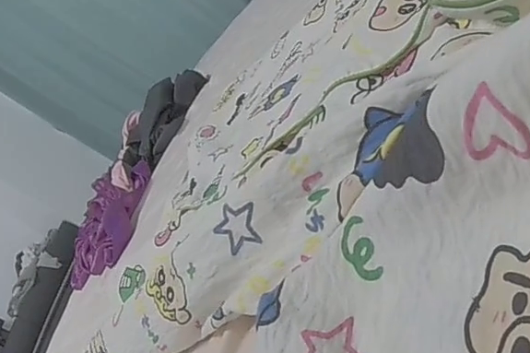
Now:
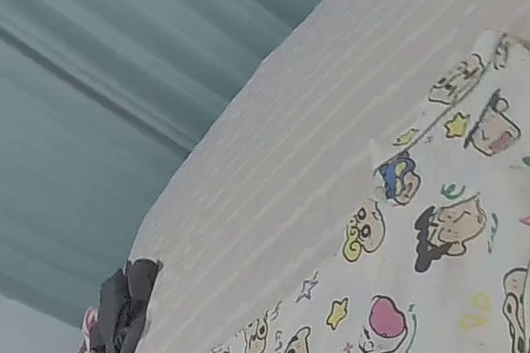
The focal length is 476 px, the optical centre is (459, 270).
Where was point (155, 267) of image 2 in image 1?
[202, 79]
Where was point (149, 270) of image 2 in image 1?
[196, 81]
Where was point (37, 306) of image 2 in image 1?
[89, 144]
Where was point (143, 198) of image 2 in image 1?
[207, 45]
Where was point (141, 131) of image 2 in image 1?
out of view
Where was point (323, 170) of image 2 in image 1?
out of view
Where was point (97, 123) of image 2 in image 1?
out of view
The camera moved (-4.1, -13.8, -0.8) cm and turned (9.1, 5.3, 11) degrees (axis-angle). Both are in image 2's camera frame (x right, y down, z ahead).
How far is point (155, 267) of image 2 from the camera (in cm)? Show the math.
Same point in image 1: (202, 79)
Lens distortion: too large to triangulate
Estimated depth ≈ 92.6 cm
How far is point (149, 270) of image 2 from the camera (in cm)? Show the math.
Same point in image 1: (196, 81)
Lens distortion: too large to triangulate
Estimated depth ≈ 91.0 cm
